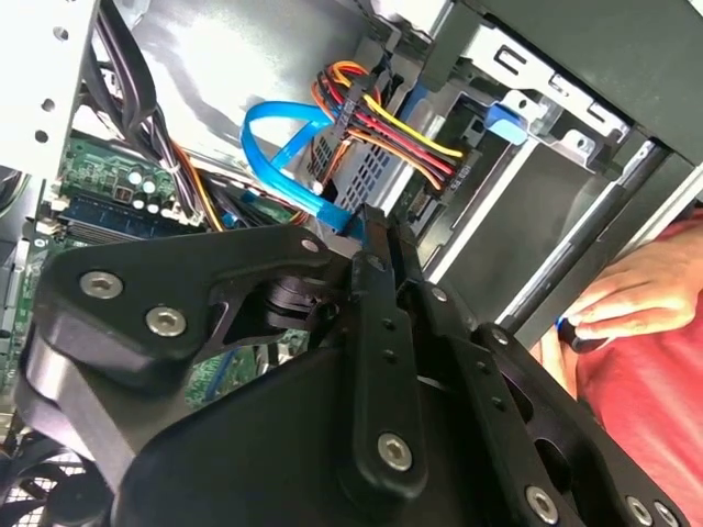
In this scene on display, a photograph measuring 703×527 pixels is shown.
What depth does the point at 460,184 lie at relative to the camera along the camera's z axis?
184 mm

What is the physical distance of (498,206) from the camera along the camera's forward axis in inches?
10.53

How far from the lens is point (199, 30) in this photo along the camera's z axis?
26.3 centimetres

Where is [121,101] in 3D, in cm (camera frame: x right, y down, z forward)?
(-10.4, -7.2, 19.6)

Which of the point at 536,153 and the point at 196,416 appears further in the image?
the point at 536,153

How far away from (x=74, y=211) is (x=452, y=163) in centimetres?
23.1

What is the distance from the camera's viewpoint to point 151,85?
16.7cm

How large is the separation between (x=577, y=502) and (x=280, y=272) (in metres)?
0.080

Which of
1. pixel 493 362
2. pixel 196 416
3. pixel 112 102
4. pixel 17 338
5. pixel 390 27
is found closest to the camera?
pixel 196 416

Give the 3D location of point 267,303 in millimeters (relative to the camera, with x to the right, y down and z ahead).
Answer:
(-21, 11, 114)

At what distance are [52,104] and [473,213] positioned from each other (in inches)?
6.27

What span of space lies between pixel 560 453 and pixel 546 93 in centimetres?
11.9

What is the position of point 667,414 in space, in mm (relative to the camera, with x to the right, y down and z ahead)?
(434, 211, 587)

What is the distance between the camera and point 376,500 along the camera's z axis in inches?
2.41

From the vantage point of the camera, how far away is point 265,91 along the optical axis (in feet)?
0.961

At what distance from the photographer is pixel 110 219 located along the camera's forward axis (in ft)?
0.908

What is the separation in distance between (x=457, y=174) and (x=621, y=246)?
91mm

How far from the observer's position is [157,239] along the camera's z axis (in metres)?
0.091

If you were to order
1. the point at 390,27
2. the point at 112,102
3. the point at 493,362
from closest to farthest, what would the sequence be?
the point at 493,362 < the point at 112,102 < the point at 390,27

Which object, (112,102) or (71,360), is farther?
(112,102)

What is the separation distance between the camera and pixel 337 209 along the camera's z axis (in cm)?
17.9

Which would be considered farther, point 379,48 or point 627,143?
point 379,48

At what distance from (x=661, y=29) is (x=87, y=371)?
0.627 feet
